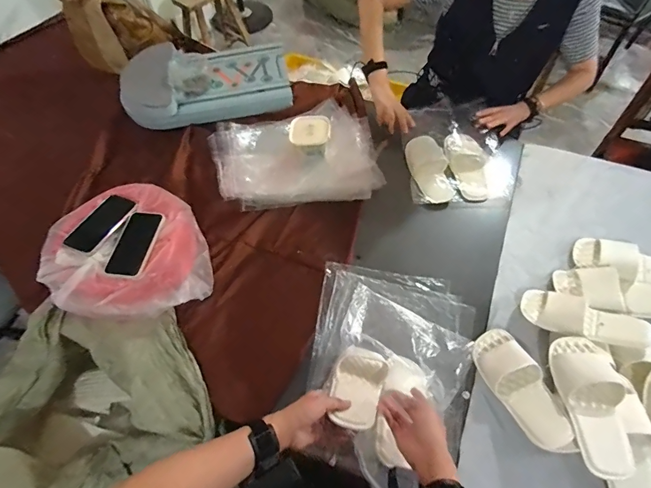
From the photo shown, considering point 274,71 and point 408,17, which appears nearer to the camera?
point 274,71

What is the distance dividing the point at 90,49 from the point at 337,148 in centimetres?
82.9

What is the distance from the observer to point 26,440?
2.769ft

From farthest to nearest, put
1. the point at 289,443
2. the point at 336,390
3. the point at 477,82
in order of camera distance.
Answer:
the point at 477,82 → the point at 336,390 → the point at 289,443

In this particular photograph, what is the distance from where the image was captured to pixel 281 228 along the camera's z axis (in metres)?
0.914

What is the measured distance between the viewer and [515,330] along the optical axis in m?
0.786

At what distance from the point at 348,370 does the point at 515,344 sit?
334 mm

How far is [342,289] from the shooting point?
32.36 inches

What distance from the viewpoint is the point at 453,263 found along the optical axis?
874 mm

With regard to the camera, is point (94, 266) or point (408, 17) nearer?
point (94, 266)

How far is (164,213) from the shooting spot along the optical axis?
0.815m

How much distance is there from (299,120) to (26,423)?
3.232 ft

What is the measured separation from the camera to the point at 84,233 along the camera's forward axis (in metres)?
0.774

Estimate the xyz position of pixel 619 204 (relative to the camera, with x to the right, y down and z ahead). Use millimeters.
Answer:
(701, -95, 870)

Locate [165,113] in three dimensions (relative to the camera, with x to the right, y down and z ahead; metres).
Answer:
(-0.460, -0.375, 1.047)

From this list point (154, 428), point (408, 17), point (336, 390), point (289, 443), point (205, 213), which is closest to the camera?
point (289, 443)

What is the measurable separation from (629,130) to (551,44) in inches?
20.19

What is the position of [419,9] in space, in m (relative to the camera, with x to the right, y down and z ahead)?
(0.581, -1.450, 2.252)

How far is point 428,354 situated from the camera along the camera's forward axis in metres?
0.737

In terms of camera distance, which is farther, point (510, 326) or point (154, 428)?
point (510, 326)

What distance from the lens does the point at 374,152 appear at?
1.012 meters

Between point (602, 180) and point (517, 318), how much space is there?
445 millimetres

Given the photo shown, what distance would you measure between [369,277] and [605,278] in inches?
19.63
